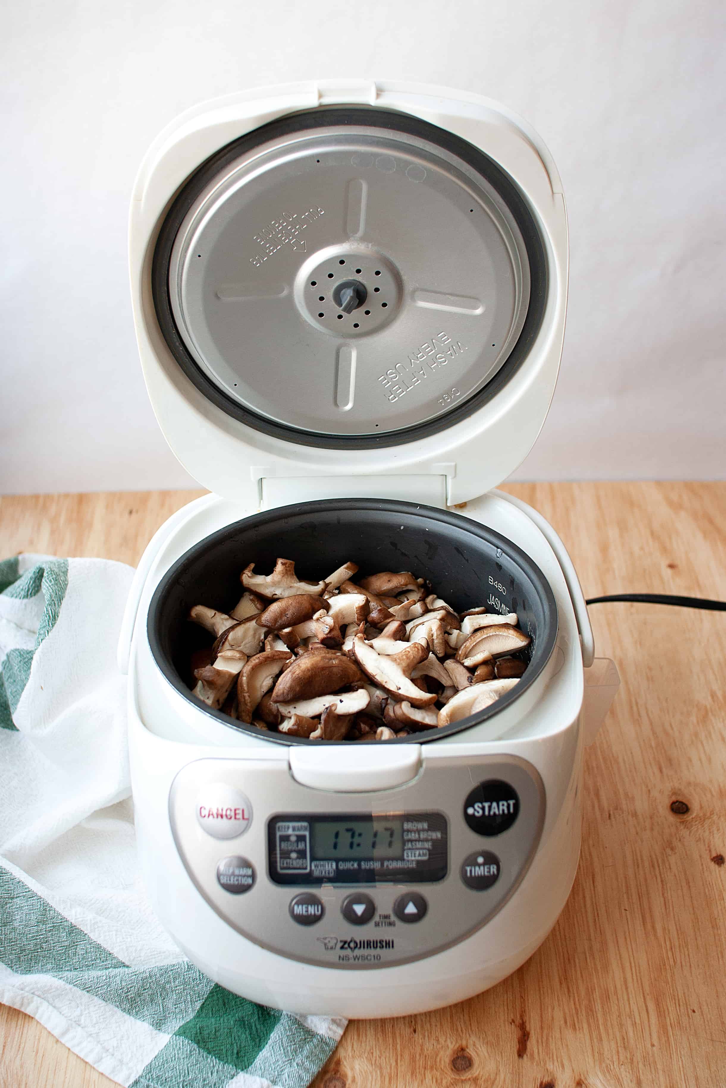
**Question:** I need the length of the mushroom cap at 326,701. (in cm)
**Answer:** 4.5 centimeters

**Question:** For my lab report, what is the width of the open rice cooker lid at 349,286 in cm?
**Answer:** 22.2 centimeters

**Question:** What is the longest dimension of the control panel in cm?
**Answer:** 15.6 centimeters

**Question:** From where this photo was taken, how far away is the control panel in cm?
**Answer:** 54.5 centimeters

